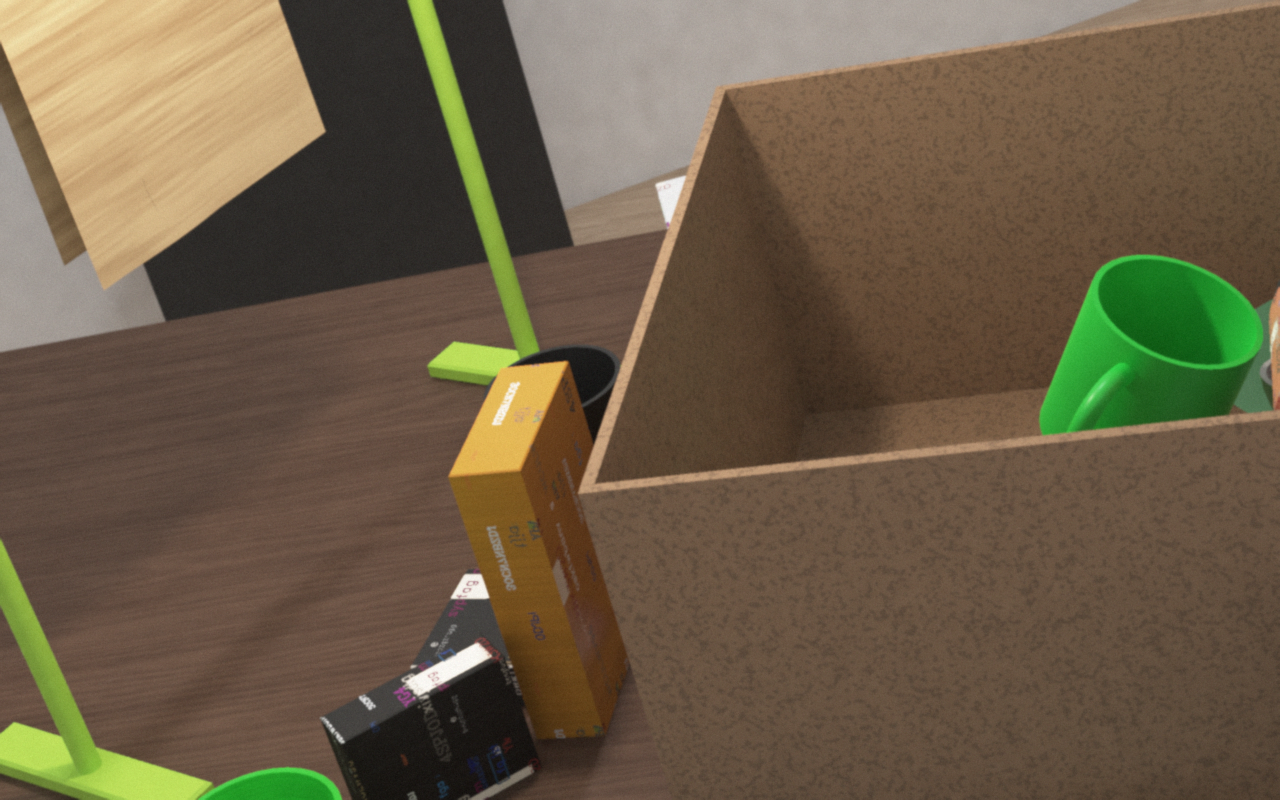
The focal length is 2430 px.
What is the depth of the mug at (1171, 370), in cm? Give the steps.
Actual size ≈ 7.9 cm
Edge pixels: (1072, 331), (1236, 397)
Size in the image = √((1236 - 1072)² + (397 - 331)²) = 177 px
Distance from the camera = focal length × actual size / size in the image = 2430 × 7.9 / 177 = 108.5 cm
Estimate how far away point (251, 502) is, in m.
1.54
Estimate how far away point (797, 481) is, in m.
1.01
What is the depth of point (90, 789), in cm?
129.6
